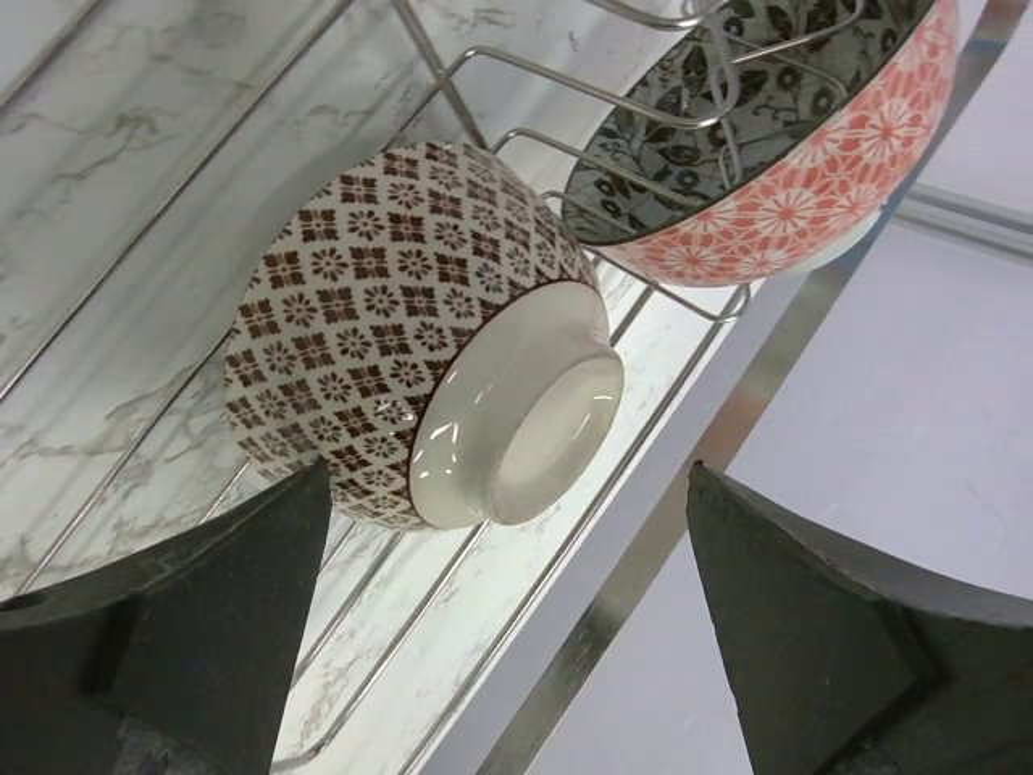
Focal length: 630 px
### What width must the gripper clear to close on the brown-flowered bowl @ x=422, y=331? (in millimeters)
104

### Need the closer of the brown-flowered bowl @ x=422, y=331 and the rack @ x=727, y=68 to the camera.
brown-flowered bowl

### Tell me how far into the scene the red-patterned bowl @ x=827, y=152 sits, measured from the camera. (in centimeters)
13.5

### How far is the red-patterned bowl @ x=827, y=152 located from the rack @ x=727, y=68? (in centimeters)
8.3

